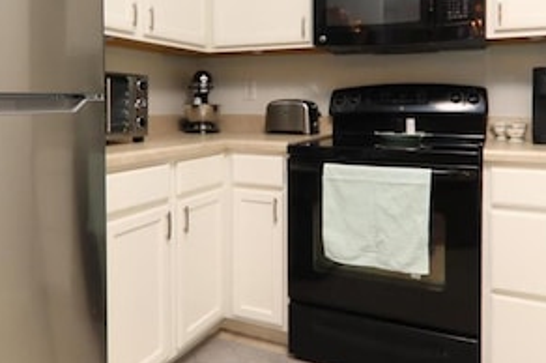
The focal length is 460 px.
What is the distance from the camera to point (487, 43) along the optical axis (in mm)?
1940

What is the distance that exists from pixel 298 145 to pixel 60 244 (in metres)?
1.03

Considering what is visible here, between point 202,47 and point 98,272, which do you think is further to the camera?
point 202,47

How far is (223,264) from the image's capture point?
2127 mm

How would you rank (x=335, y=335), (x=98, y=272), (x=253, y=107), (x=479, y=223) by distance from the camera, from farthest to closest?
(x=253, y=107) > (x=335, y=335) > (x=479, y=223) > (x=98, y=272)

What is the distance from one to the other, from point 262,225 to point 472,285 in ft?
2.80

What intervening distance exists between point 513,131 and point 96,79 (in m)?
1.69

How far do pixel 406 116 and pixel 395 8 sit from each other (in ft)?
1.68

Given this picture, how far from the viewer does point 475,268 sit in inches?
65.5

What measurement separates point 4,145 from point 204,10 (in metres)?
1.55

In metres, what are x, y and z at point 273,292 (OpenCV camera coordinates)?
(0.01, 0.46, 2.07)

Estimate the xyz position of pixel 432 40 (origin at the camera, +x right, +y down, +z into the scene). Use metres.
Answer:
(0.68, -0.60, 1.86)

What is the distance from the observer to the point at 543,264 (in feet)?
5.23

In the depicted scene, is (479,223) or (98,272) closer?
(98,272)

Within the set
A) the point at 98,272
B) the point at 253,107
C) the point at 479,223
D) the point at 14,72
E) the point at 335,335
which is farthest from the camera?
the point at 253,107

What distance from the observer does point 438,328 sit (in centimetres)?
175

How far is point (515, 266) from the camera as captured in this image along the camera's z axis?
5.38ft

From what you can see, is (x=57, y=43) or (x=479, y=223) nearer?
(x=57, y=43)

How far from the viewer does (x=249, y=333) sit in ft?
7.37

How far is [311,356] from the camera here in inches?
79.0

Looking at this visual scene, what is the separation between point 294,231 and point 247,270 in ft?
1.03

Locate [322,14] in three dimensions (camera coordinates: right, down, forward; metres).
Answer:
(0.24, -0.79, 2.05)

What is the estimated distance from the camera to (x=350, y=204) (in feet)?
5.89
